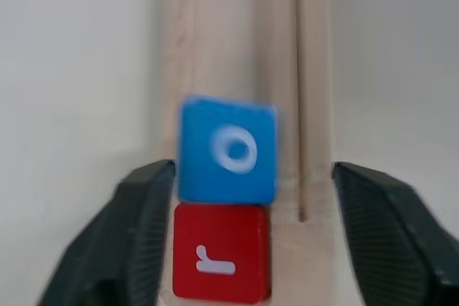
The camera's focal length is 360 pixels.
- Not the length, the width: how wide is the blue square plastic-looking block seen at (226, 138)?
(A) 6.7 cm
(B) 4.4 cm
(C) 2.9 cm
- C
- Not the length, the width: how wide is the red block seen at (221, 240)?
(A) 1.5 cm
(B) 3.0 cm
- B
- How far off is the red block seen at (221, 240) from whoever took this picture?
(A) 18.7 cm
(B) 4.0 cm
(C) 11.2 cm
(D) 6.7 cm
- C
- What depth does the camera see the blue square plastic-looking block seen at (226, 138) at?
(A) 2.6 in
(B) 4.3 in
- B
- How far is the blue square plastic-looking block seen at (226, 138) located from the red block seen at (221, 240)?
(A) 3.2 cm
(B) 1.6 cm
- A
